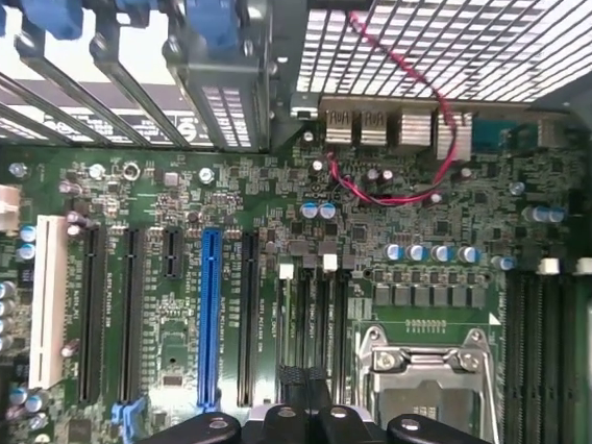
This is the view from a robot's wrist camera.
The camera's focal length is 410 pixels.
Depth estimate for the surface at [402, 380], please. -> The distance between the camera and the surface at [402, 380] comes out to 0.216 metres.
Report the depth value at the surface at [488, 225]. -> The z-distance from the camera to the surface at [488, 225] is 0.230 metres.
The surface at [181, 73] from the surface at [540, 373], distance? -> A string stretched from the surface at [181, 73] to the surface at [540, 373] would measure 0.236 metres.
Compare the surface at [411, 136] with the surface at [467, 31]: which one is closer to the camera? -> Of the surface at [411, 136] and the surface at [467, 31], the camera is closer to the surface at [467, 31].
The surface at [540, 373] is how far from the camera? -> Measured from the camera, the surface at [540, 373] is 0.227 metres away.
How far away does the surface at [181, 73] sit from the point where this was shot? -> The estimated depth of the surface at [181, 73] from the camera is 0.119 metres.
Tell me how far into the scene the surface at [583, 168] sits, measured from the camera. -> The distance from the camera to the surface at [583, 168] is 0.236 metres.
